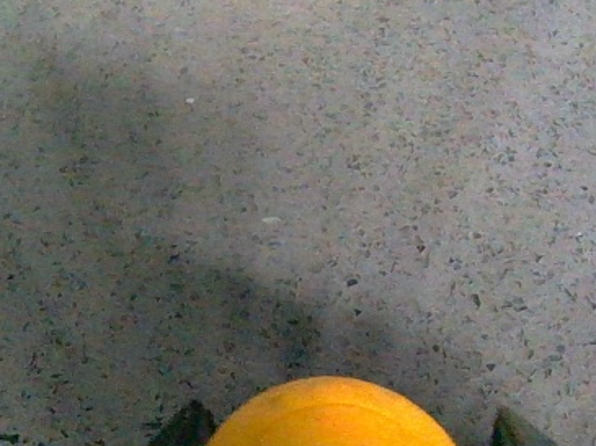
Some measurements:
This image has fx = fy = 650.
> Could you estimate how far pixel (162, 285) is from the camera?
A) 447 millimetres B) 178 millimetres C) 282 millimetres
B
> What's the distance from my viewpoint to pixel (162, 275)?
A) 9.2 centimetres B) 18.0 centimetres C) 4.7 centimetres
B
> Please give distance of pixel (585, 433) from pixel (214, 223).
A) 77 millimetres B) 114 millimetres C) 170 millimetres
B
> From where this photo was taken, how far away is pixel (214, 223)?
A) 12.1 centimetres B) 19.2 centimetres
B
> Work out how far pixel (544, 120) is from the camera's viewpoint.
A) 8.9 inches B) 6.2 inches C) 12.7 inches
A
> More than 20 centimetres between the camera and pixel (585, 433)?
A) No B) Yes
A
